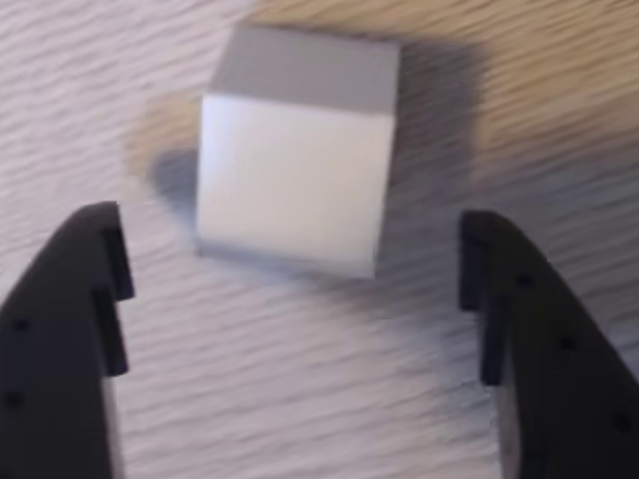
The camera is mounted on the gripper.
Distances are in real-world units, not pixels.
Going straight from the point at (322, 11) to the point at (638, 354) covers 98 millimetres.
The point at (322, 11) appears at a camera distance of 119 millimetres.
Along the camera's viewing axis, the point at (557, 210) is 126 millimetres out.
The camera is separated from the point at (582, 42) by 114 millimetres.
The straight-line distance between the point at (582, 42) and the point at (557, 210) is 34 millimetres.
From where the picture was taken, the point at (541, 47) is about 116 millimetres away.
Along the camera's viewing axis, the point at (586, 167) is 122 millimetres out.
